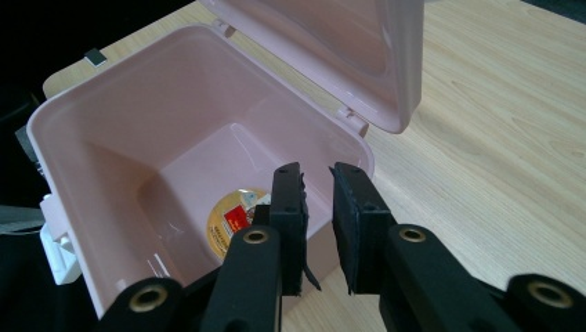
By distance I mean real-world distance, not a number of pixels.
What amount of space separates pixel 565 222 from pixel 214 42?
337 millimetres

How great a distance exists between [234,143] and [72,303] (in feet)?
0.702

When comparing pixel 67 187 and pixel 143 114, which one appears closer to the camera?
pixel 67 187

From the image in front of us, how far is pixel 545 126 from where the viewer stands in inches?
11.89

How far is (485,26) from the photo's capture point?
0.391 m

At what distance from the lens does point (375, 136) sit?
0.325m

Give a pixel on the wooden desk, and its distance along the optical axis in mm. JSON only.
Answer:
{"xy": [498, 125], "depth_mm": 310}

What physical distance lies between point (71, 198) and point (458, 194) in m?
0.307

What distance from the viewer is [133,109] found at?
275mm

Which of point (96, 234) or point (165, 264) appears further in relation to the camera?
point (165, 264)

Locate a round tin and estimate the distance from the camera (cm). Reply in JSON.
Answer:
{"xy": [231, 223], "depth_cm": 26.6}

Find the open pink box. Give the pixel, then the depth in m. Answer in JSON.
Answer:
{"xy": [104, 130], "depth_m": 0.267}

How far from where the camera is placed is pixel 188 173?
32.8 cm

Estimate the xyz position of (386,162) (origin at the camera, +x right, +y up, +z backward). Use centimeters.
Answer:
(9.5, 0.3, -30.5)

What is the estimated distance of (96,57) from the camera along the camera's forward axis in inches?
19.14

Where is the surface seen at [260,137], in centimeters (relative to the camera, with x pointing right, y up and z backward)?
(-3.5, 3.1, -33.4)

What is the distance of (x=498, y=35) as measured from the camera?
380 mm

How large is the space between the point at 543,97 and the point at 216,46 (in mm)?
344

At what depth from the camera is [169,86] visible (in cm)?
28.5

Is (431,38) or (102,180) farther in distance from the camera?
(431,38)
